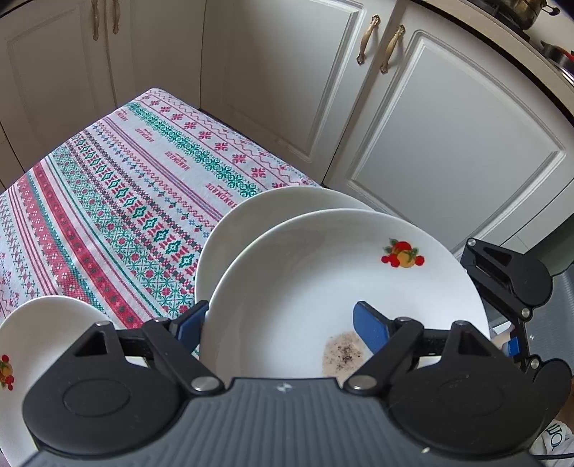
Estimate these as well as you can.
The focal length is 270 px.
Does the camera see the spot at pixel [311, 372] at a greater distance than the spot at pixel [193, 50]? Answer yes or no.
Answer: no
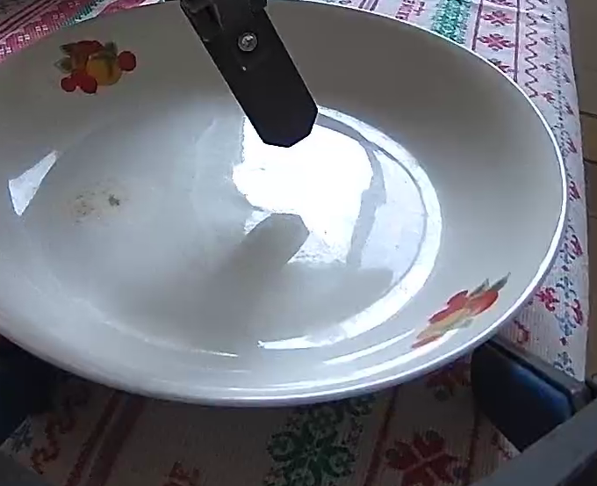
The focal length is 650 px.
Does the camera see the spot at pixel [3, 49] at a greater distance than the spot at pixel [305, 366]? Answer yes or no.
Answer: yes
